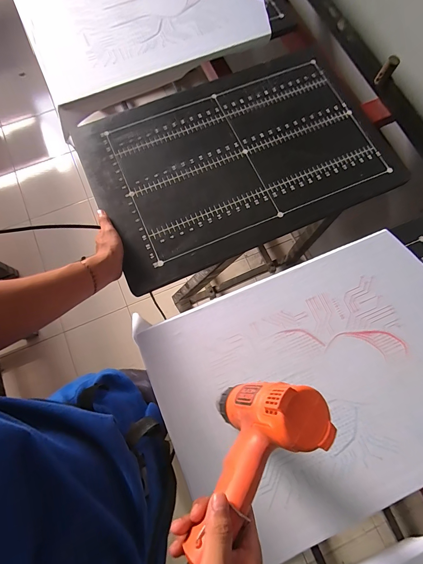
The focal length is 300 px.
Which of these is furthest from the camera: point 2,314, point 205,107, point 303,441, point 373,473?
point 205,107

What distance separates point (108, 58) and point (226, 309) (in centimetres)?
63.6

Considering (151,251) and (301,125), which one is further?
(301,125)

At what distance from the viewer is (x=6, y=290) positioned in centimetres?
38.9

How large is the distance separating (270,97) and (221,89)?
0.112 meters

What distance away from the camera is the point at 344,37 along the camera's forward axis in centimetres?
71.4

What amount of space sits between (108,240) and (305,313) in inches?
14.84

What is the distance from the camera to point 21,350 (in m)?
1.375

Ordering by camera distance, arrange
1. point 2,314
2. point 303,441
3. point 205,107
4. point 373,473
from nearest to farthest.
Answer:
point 303,441, point 2,314, point 373,473, point 205,107

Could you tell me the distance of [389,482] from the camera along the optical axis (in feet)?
1.531

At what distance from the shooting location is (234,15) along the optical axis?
27.66 inches

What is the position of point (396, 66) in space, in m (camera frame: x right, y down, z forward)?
(0.389, -0.453, 0.624)

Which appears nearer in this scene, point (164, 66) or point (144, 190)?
point (144, 190)

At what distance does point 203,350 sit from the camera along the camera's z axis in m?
0.513

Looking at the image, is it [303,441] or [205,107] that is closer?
[303,441]

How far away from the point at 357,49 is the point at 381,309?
2.068 feet

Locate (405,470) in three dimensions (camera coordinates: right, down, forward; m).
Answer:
(0.309, 0.300, 0.473)

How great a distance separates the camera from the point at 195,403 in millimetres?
494

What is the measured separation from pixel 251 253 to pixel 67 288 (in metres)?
1.135

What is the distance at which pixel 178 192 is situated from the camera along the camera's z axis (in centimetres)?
59.5

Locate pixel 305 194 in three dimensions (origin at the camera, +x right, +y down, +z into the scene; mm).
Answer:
(188, -176, 596)

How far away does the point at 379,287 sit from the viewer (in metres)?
0.548

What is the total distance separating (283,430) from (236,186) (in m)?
0.455
